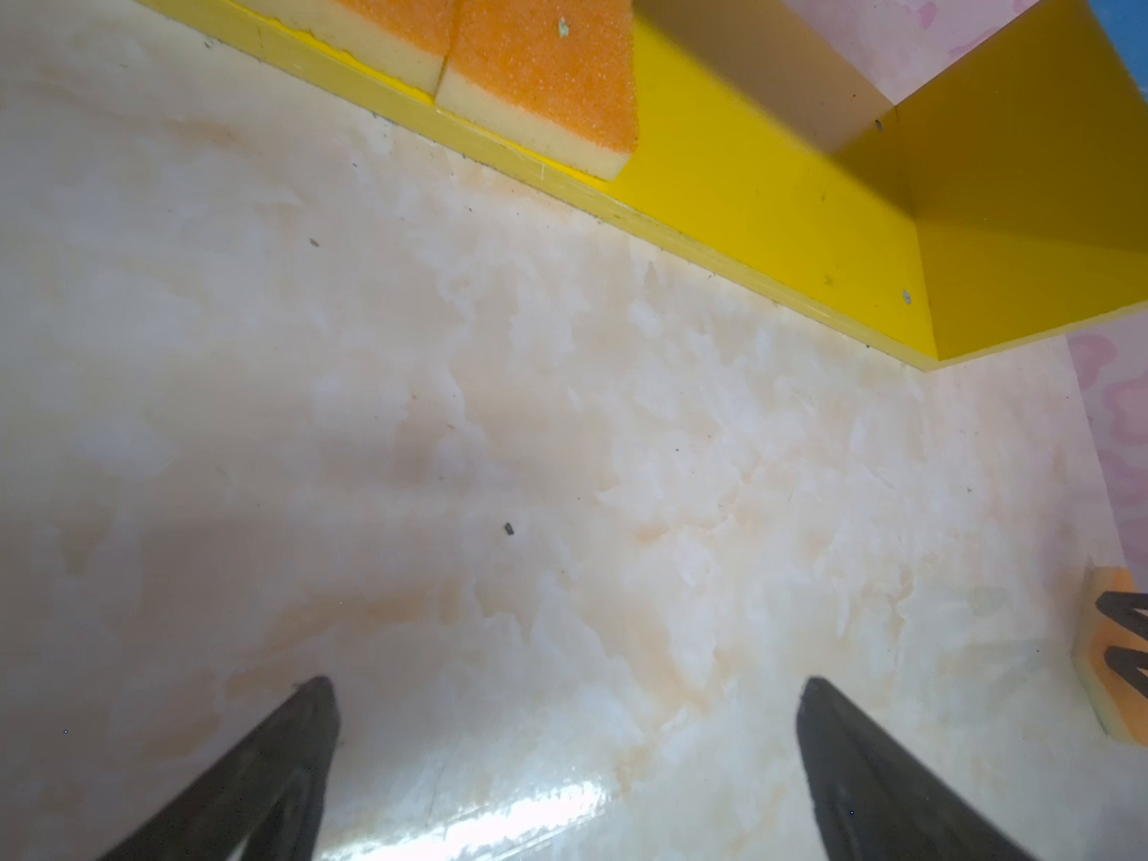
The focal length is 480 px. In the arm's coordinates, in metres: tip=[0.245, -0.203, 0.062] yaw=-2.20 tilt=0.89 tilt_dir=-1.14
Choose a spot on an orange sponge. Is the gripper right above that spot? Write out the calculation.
Orange sponge: at (540, 58)
Spot straight below the gripper: (459, 665)
Offset right in the image ≈ 0.005 m
Offset up in the image ≈ 0.180 m
Image right, in the arm's axes = (cos(yaw), sin(yaw)) = (cos(-2.20), sin(-2.20)) = (-0.589, -0.808)
Image up, in the arm's axes = (-sin(yaw), cos(yaw)) = (0.808, -0.589)
Move = offset right × image right + offset up × image up = 0.005 × (-0.589, -0.808) + 0.180 × (0.808, -0.589) = (0.142, -0.110) m
New position = tip + move = (0.245, -0.203) + (0.142, -0.110) = (0.387, -0.313) m
Distance to move = √(0.142² + (-0.110)²) = 0.180 m
Lined up (within 0.02 m)? 0.180 ≥ 0.02, so no
